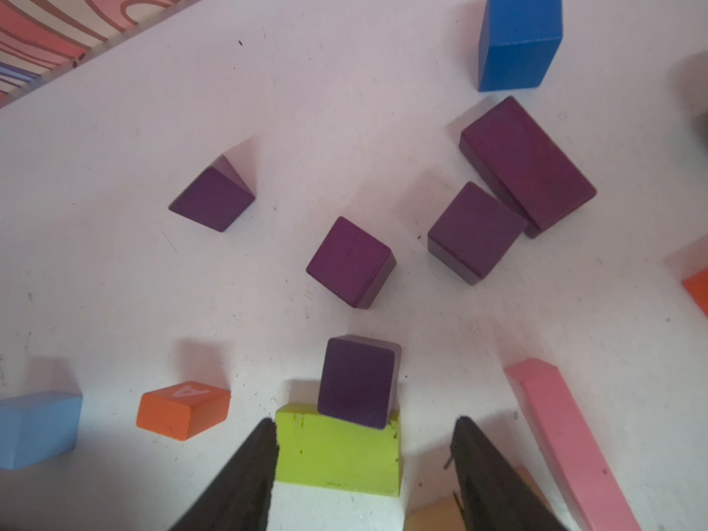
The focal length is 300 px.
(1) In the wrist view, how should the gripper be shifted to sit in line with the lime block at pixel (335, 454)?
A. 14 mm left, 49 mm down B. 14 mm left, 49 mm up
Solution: A. 14 mm left, 49 mm down
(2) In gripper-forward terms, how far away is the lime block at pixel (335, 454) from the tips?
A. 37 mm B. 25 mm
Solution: B. 25 mm
